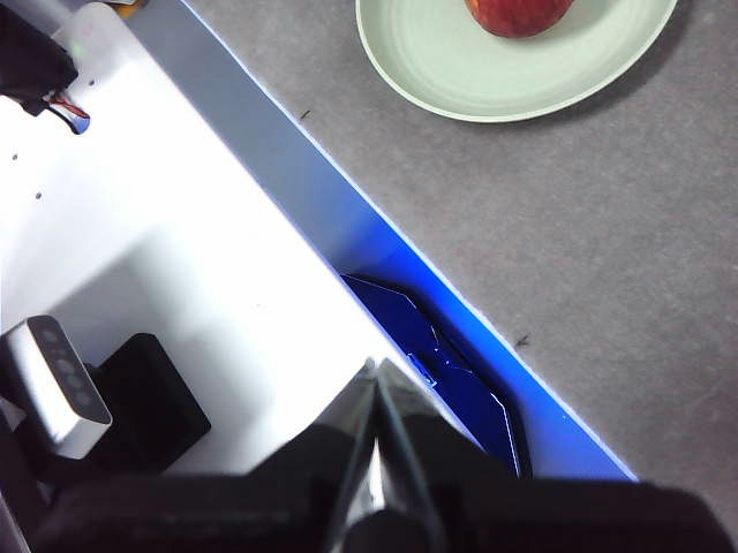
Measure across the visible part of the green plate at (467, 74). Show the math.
Real size ≈ 16.0 cm
Edges: (371, 61), (635, 61)
Size in pixels = 635 − 371 = 264 px
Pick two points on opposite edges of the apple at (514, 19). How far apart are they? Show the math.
Real size ≈ 5.0 cm
Edges: (475, 19), (559, 19)
Size in pixels = 559 − 475 = 84 px
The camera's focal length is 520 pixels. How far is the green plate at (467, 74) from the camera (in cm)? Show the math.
Distance = focal length × real size / size in pixels = 520 × 16.0 / 264 = 31.5 cm
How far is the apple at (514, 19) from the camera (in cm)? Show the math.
Distance = focal length × real size / size in pixels = 520 × 5.0 / 84 = 31.0 cm
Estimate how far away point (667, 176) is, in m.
0.300
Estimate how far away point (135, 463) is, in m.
0.328
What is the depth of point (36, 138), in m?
0.441
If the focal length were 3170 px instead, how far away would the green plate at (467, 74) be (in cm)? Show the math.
Distance = focal length × real size / size in pixels = 3170 × 16.0 / 264 = 192.1 cm
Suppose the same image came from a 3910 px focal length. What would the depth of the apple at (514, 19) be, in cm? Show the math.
Distance = focal length × real size / size in pixels = 3910 × 5.0 / 84 = 232.7 cm
